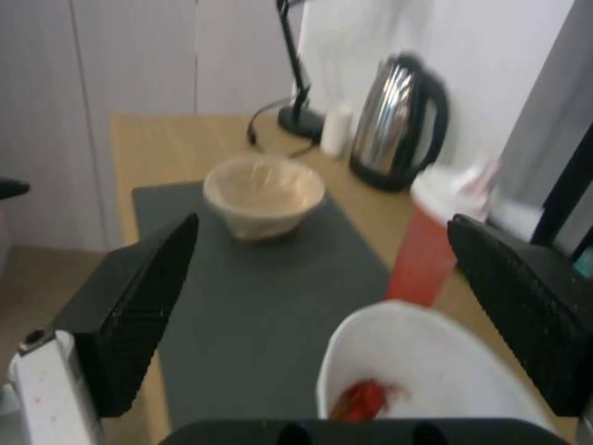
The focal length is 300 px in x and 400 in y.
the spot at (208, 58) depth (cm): 117
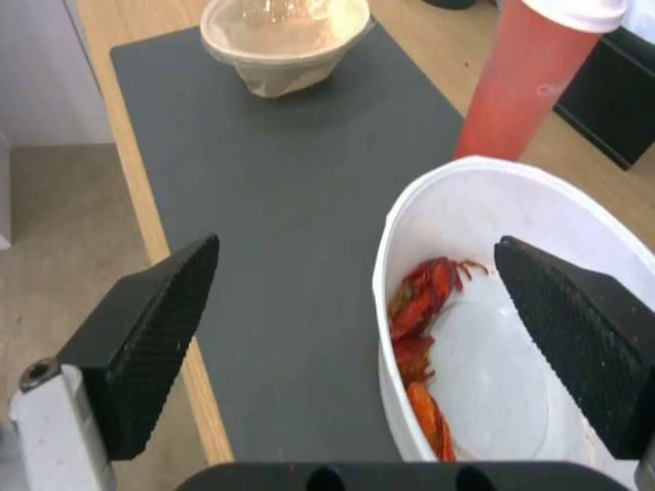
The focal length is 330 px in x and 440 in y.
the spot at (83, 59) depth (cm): 118
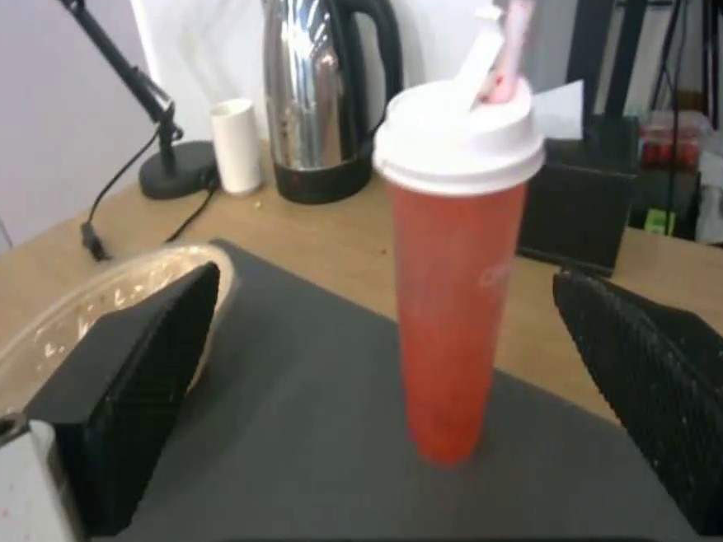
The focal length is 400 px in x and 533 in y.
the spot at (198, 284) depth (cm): 11
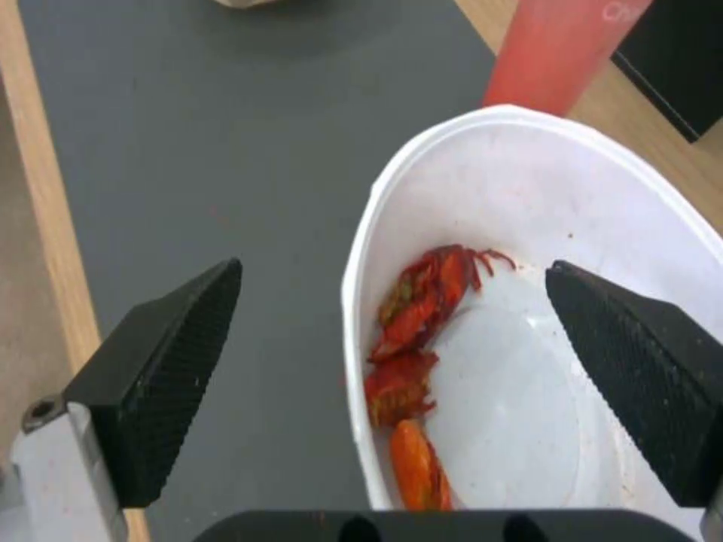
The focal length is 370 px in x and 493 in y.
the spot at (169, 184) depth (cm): 26
